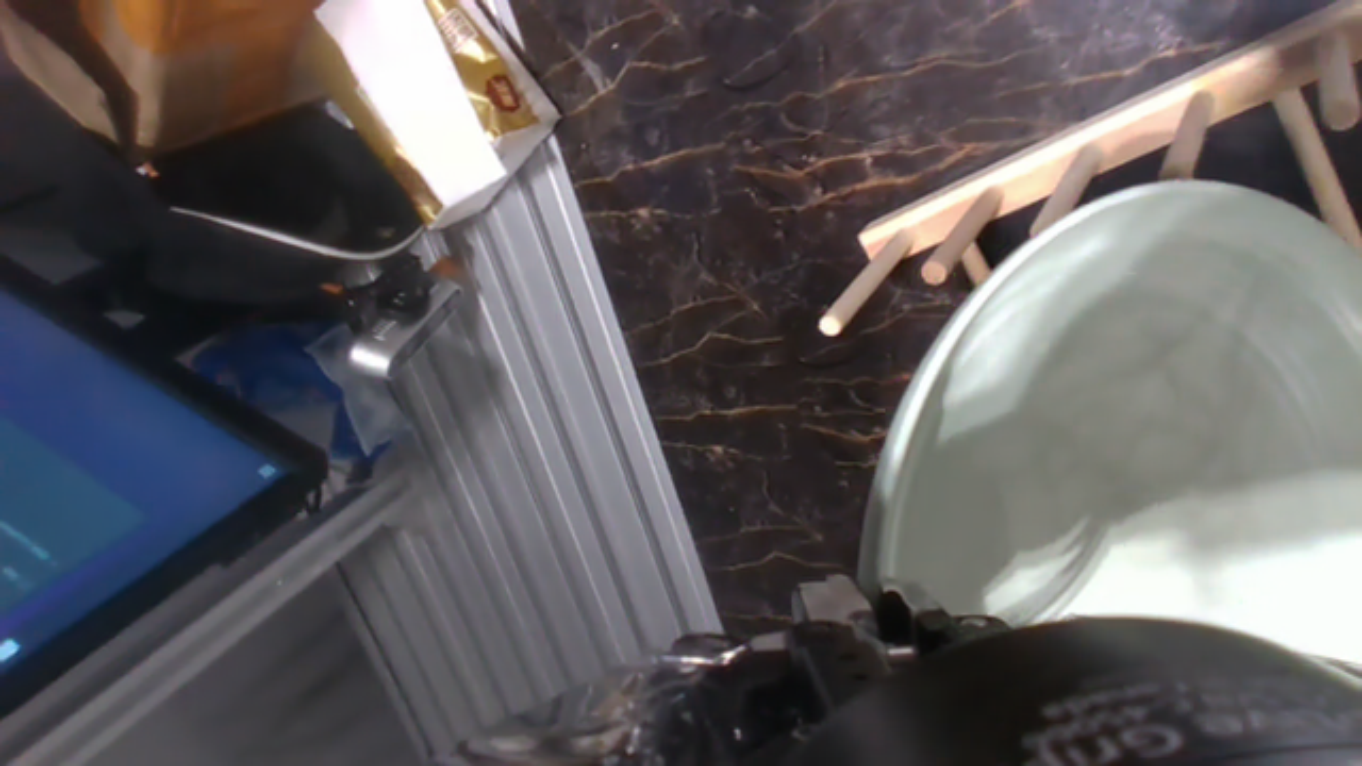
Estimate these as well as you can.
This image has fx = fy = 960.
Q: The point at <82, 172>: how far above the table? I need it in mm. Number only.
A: 158
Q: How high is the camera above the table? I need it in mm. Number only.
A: 418
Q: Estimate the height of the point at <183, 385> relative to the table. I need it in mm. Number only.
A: 181
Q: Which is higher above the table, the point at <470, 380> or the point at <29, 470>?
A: point at <29, 470>
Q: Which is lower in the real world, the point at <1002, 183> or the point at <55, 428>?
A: point at <1002, 183>
